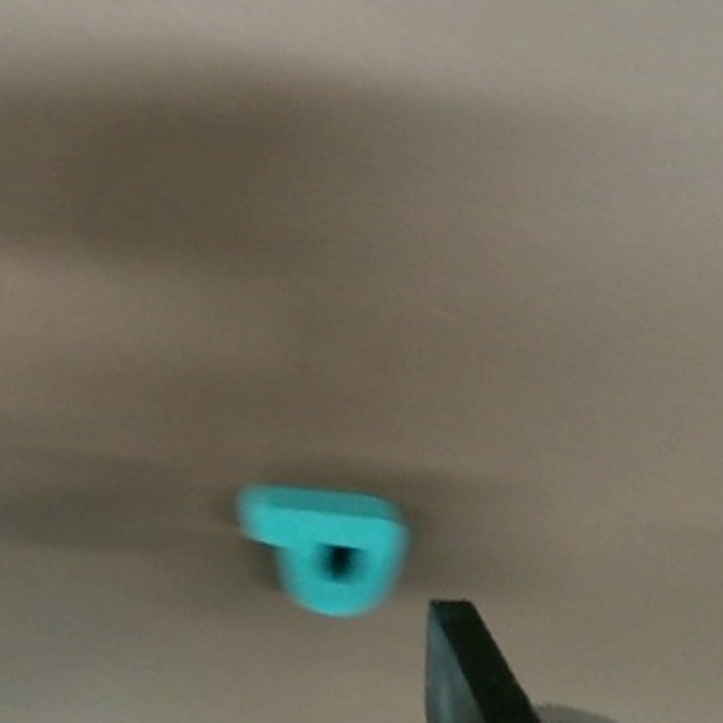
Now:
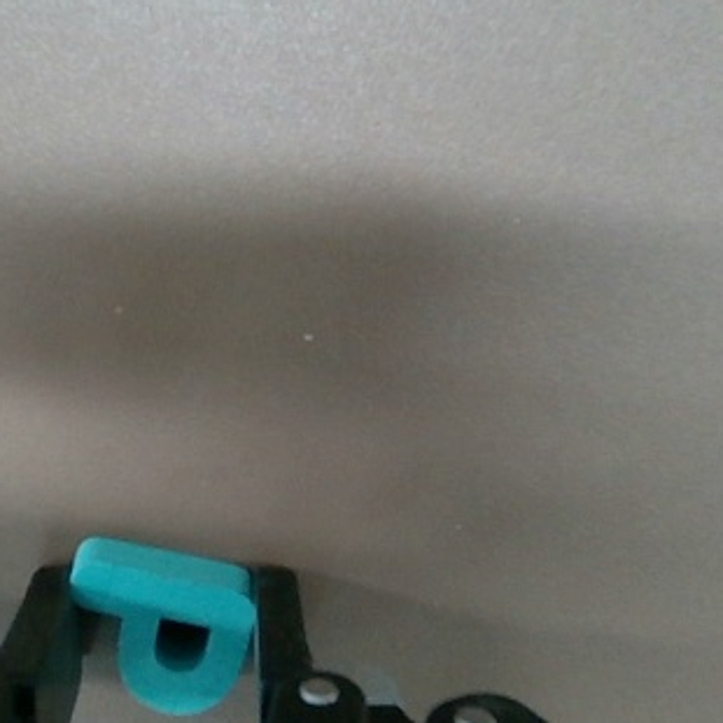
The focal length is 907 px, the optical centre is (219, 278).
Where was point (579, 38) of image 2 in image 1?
[664, 67]
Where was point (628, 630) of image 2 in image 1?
[671, 522]
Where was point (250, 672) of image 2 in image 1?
[384, 572]
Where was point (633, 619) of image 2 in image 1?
[675, 513]
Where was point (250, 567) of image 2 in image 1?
[389, 499]
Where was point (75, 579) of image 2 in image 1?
[254, 511]
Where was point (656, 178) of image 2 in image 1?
[716, 176]
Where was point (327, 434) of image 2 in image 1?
[449, 386]
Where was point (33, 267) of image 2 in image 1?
[216, 263]
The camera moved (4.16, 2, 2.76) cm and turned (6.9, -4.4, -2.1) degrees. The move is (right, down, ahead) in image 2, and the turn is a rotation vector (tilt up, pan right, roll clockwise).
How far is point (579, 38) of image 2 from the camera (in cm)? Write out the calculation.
In image 1: (664, 67)
Lens distortion: small
With the camera's turn undone = (664, 67) rotated by (-6.9, 4.4, 2.1) degrees = (750, 191)
Disparity in x = 750 - 579 = 171 px
Pixels from centre = 750 - 219 = 531 px
Depth = (focal length * move right - pixels from centre * move ahead) / disparity = (907 * 4.16 - 531 * 2.76) / 171 = (3773.12 - 1465.56) / 171 = 2307.56 / 171 = 13.5 cm
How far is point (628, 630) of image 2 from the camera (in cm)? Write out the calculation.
In image 1: (671, 522)
Lens distortion: small
With the camera's turn undone = (671, 522) rotated by (-6.9, 4.4, 2.1) degrees = (772, 677)
Disparity in x = 772 - 628 = 144 px
Pixels from centre = 772 - 219 = 553 px
Depth = (focal length * move right - pixels from centre * move ahead) / disparity = (907 * 4.16 - 553 * 2.76) / 144 = (3773.12 - 1526.28) / 144 = 2246.84 / 144 = 15.6 cm
